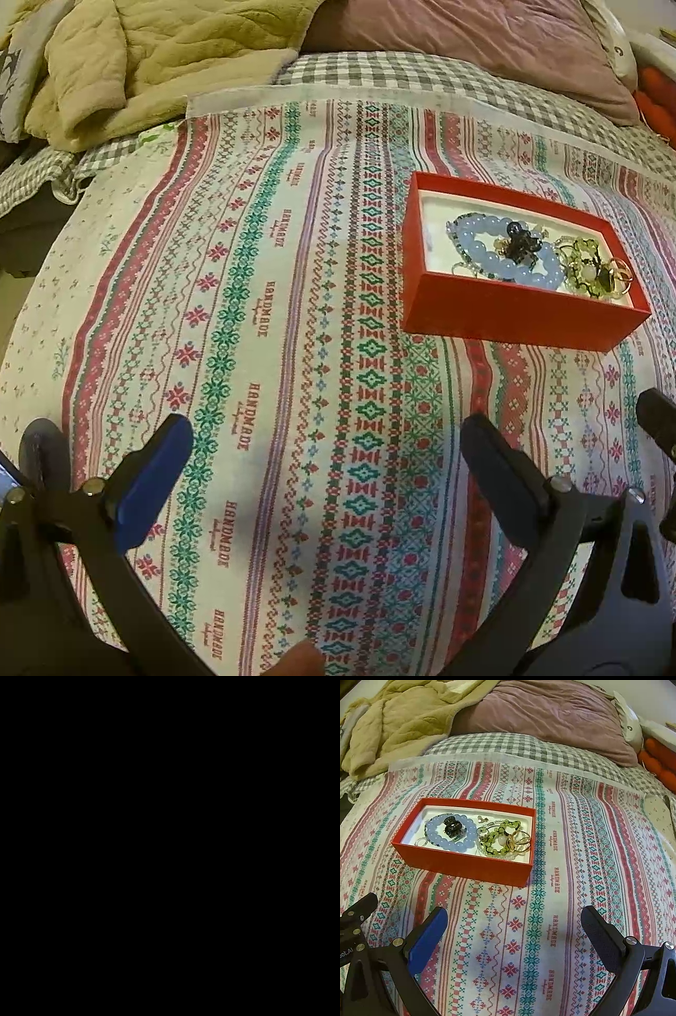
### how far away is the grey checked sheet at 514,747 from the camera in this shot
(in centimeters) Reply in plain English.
From the viewpoint of this photo, the grey checked sheet at 514,747 is 37.4 cm away.

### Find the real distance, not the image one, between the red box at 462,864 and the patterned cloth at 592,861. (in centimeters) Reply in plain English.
Taking depth into account, the red box at 462,864 and the patterned cloth at 592,861 are 19.1 cm apart.

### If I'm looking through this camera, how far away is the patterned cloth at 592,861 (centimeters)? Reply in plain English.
The estimated depth of the patterned cloth at 592,861 from the camera is 22.6 cm.

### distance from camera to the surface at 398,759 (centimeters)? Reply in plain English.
The estimated depth of the surface at 398,759 from the camera is 34.1 cm.

